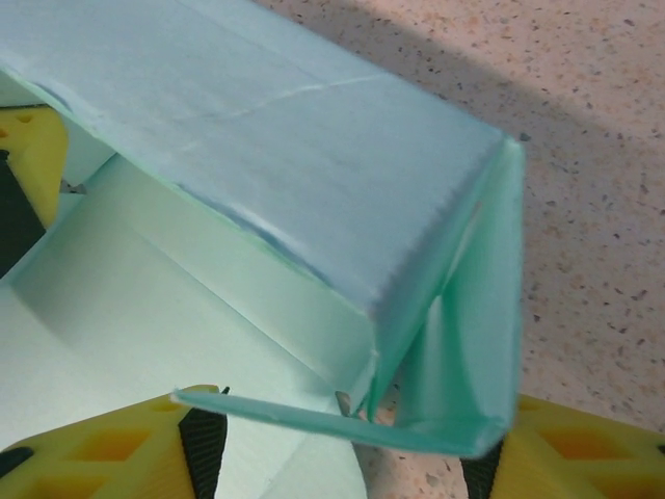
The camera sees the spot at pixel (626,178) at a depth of 16 cm.
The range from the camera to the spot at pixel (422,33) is 18 cm.
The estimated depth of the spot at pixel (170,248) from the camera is 17 cm.
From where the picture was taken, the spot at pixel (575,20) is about 17 cm away.
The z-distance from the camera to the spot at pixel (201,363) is 16 cm.
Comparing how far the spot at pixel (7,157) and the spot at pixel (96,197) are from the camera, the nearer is the spot at pixel (7,157).
